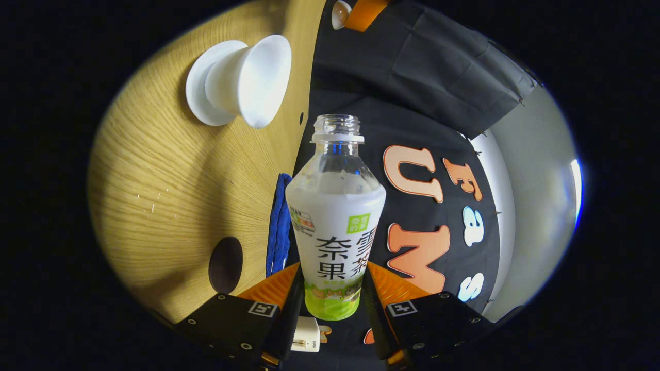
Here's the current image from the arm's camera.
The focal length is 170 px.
In camera coordinates, the spot at x=358, y=193 has a depth of 7.2 cm.
The 3D distance between the spot at x=445, y=163 and the spot at x=308, y=278 comes to 99.6 cm.
In camera coordinates, the spot at x=296, y=280 has a depth of 10.1 cm.
From where the picture was taken, the spot at x=308, y=278 is about 10.2 cm away.
Out of the spot at x=453, y=157 and the spot at x=414, y=183, closest to the camera is the spot at x=414, y=183.
The estimated depth of the spot at x=445, y=163 from the camera is 78.7 cm.
